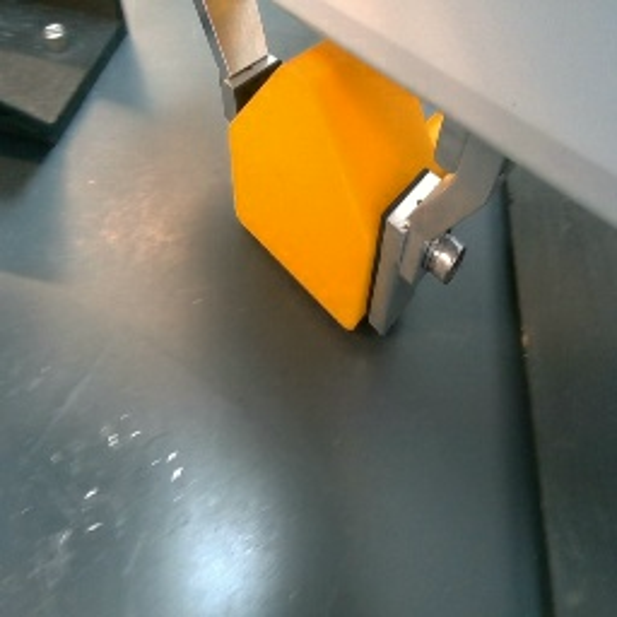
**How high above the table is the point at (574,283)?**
2.2 cm

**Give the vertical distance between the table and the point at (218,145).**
0.0 cm

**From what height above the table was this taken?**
11.9 cm

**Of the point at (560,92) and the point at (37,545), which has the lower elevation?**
The point at (37,545)

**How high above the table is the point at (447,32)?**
8.5 cm

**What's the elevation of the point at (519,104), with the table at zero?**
8.3 cm

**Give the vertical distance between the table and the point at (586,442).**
1.9 cm

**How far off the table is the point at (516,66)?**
8.6 cm

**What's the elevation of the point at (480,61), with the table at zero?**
8.5 cm

